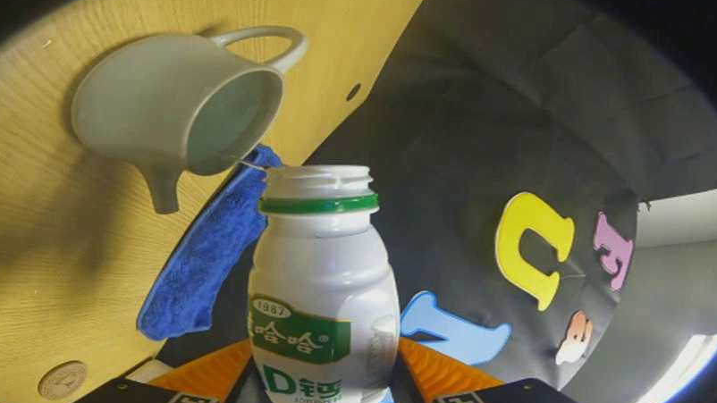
Point (x=503, y=153) or point (x=451, y=279), farther from camera? Answer: point (x=503, y=153)
Is point (x=490, y=291) or point (x=469, y=397) the nearer one? Answer: point (x=469, y=397)
How far into the scene is point (x=275, y=348), counting from the camera? Answer: approx. 8.1 centimetres
Point (x=413, y=176) is how far from the camera? Answer: approx. 59.4 centimetres
